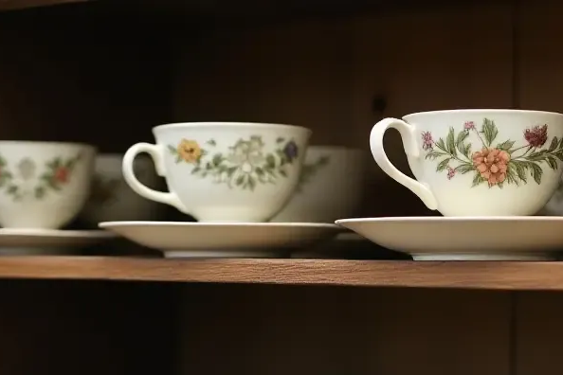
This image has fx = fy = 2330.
Could you tell me the width of the teacup handle seen at (409,151) (cm)?
=> 2.1
How long is the teacup handle seen at (409,151) (cm)?
=> 5.0
How far is the teacup and saucer set seen at (482,187) from where the picture was taken (cm)?
=> 116.2
